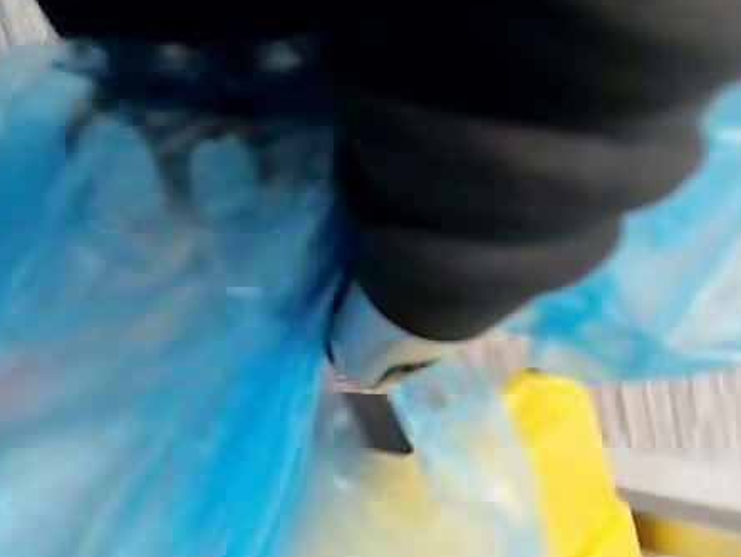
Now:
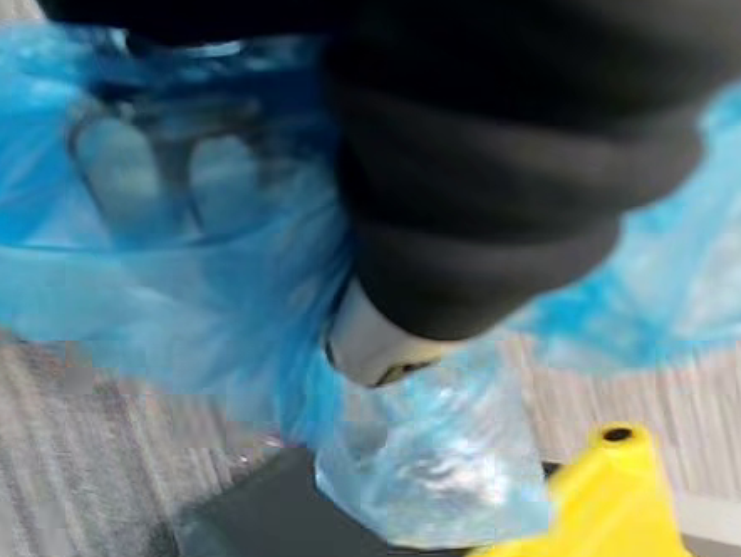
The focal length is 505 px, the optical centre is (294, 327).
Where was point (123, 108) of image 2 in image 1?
moved
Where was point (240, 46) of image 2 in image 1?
moved
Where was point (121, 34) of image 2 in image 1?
moved
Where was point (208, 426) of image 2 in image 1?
hidden
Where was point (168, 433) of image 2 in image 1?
hidden
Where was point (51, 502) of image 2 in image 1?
out of view
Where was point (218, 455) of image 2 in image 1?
hidden
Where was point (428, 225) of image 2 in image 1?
on the gripper
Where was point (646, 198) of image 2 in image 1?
on the gripper
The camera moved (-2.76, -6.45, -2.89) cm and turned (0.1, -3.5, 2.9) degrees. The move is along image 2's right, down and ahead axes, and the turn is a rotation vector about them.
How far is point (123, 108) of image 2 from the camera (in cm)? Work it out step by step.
Same point in image 1: it moved, so can't triangulate
Depth ≈ 8.9 cm
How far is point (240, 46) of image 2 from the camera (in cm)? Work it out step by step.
Same point in image 1: it moved, so can't triangulate
Depth ≈ 8.2 cm
